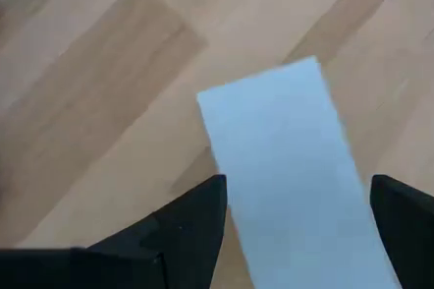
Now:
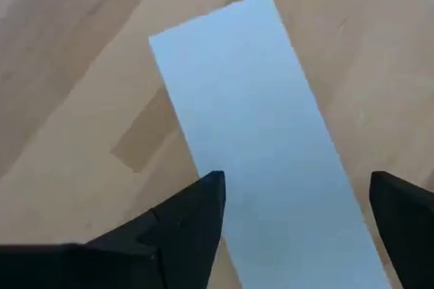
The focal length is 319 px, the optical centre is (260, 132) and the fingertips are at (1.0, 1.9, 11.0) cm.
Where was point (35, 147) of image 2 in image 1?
[87, 183]
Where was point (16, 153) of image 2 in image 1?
[68, 187]
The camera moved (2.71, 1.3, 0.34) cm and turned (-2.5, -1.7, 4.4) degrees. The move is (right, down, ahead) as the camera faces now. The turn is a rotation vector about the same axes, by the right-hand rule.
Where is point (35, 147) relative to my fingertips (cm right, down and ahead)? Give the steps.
Same point in image 1: (87, 183)
Lens distortion: small
Without the rotation = (87, 183) rotated by (2.5, 1.7, -4.4) degrees = (104, 181)
Parallax in x = 104 - 35 = 69 px
Pixels from centre = 104 - 260 = -156 px
Depth = (focal length * move right - pixels from centre * move ahead) / parallax = (319 * 2.71 - (-156) * 0.34) / 69 = (864.49 - (-53.04)) / 69 = 917.53 / 69 = 13.3 cm
Right of the camera = (x - centre x) * depth / focal length = (35 - 260) * 13.3 / 319 = -9.4 cm
Down from the camera = (y - centre y) * depth / focal length = (147 - 132) * 13.3 / 319 = 0.6 cm
From the fingertips = (right, down, depth) - fingertips = (-9.4, 0.6, 13.3) - (1.0, 1.9, 11.0) = (-10.4, -1.3, 2.3) cm
Between the fingers? no
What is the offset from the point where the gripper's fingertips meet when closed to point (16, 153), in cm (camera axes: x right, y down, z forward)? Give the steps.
Same point in image 1: (68, 187)
Lens distortion: small
Without the rotation = (68, 187) rotated by (2.5, 1.7, -4.4) degrees = (86, 186)
Parallax in x = 86 - 16 = 70 px
Pixels from centre = 86 - 260 = -174 px
Depth = (focal length * move right - pixels from centre * move ahead) / parallax = (319 * 2.71 - (-174) * 0.34) / 70 = (864.49 - (-59.16)) / 70 = 923.65 / 70 = 13.2 cm
Right of the camera: about -10.3 cm
Down from the camera: about 0.9 cm
From the fingertips = (right, down, depth) - fingertips = (-10.3, 0.9, 13.2) - (1.0, 1.9, 11.0) = (-11.3, -1.0, 2.2) cm
Between the fingers? no
